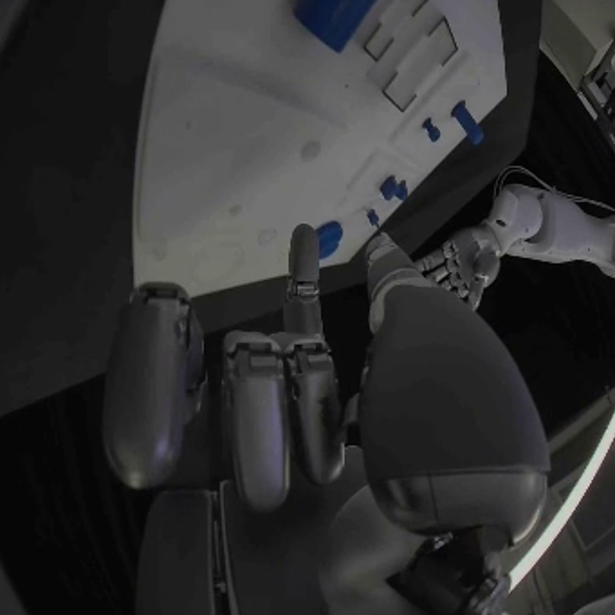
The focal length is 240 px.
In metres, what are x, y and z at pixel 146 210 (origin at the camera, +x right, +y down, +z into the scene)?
(-0.117, -0.055, 0.152)

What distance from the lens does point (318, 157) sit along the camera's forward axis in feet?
0.668

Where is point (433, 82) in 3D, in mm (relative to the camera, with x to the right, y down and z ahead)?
(114, -176, 173)

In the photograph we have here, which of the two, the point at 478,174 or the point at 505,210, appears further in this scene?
the point at 478,174

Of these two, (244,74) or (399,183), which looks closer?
(244,74)

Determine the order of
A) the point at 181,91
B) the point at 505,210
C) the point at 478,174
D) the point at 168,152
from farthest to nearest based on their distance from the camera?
the point at 478,174 > the point at 505,210 > the point at 168,152 > the point at 181,91

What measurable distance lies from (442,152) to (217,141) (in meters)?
0.317

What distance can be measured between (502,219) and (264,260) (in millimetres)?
434

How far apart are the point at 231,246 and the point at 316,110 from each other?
137 millimetres

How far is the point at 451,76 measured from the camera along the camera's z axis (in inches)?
6.84

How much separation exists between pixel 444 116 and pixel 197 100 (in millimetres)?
261

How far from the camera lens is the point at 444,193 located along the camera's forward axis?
45.3 centimetres

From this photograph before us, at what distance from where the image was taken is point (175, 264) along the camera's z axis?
0.218m

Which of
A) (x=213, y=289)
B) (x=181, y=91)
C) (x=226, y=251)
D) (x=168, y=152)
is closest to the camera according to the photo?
(x=181, y=91)

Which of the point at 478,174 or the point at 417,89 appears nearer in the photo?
the point at 417,89

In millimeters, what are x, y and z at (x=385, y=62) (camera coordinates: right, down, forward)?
(50, -142, 135)

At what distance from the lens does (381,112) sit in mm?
194

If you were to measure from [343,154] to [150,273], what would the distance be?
0.208 m

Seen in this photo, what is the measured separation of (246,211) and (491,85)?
0.330m

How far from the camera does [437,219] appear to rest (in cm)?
57.6

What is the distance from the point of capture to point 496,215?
36.0cm

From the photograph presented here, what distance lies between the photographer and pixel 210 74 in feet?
0.359

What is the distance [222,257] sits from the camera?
0.827 feet
